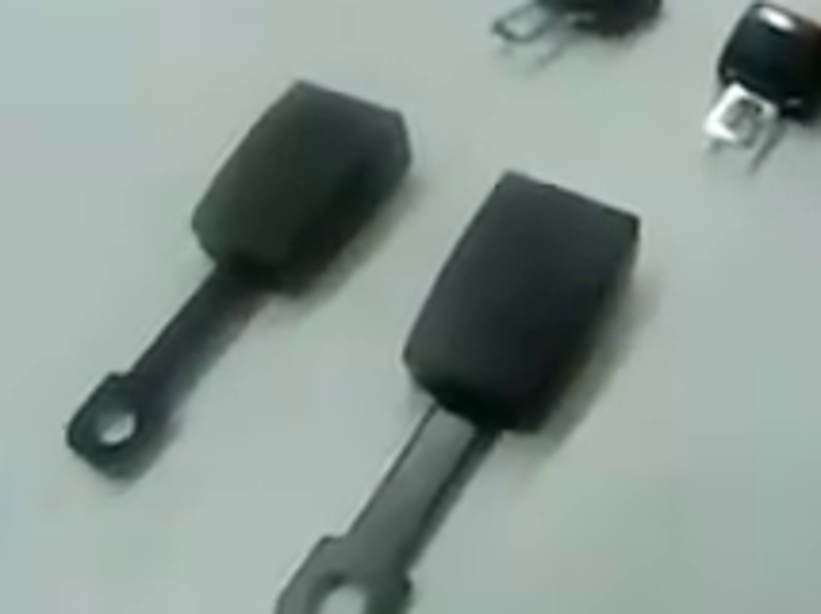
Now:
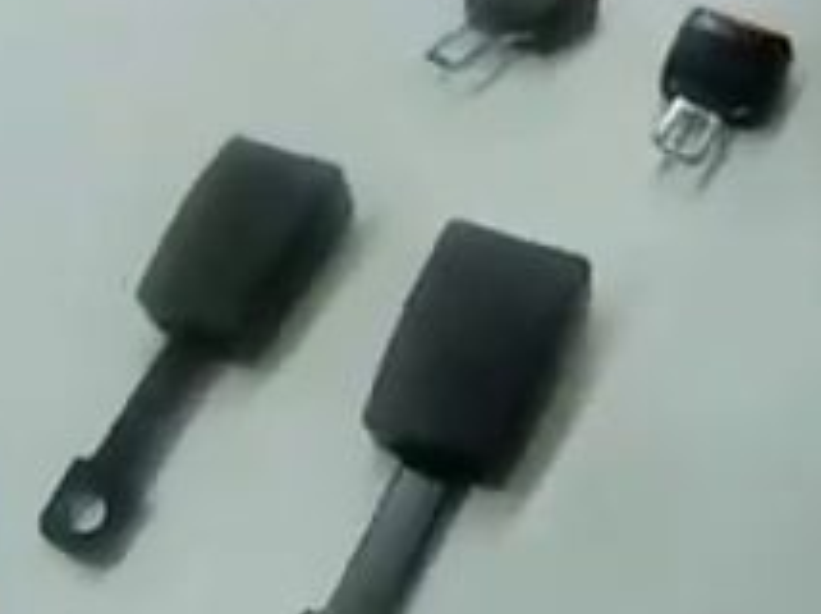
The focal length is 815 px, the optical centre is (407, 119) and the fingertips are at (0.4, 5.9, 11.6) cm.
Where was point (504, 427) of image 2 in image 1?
[542, 376]
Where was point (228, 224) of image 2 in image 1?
[286, 161]
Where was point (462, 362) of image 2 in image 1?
[505, 309]
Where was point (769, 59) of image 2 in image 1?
out of view
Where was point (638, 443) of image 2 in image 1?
[673, 412]
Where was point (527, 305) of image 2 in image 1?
[575, 258]
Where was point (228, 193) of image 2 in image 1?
[288, 132]
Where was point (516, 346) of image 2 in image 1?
[560, 298]
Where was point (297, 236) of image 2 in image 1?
[353, 176]
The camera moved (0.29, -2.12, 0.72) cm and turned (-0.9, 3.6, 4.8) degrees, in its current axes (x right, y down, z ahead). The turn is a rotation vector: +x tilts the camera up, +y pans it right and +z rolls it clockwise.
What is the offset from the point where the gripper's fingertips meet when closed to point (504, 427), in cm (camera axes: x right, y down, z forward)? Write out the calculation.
In image 1: (542, 376)
Lens distortion: too large to triangulate
Depth ≈ 21.1 cm
Right of the camera ≈ 2.7 cm
Down from the camera ≈ 8.4 cm
From the fingertips = (right, down, depth) - fingertips = (2.7, 8.4, 21.1) - (0.4, 5.9, 11.6) = (2.3, 2.5, 9.5) cm
Between the fingers? no
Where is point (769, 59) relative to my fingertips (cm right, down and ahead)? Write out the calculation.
In image 1: out of view, so can't triangulate
Depth ≈ 31.2 cm
Right of the camera ≈ 14.9 cm
Down from the camera ≈ -2.5 cm
From the fingertips = (right, down, depth) - fingertips = (14.9, -2.5, 31.2) - (0.4, 5.9, 11.6) = (14.5, -8.4, 19.6) cm
Between the fingers? no
